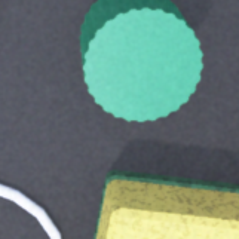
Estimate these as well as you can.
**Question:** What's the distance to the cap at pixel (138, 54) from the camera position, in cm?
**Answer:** 17.7 cm

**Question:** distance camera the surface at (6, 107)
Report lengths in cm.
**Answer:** 21.1 cm

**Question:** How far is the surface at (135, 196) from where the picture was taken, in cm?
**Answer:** 20.8 cm

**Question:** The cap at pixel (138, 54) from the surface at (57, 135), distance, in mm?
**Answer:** 53 mm

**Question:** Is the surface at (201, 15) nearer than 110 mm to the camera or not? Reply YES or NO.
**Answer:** NO

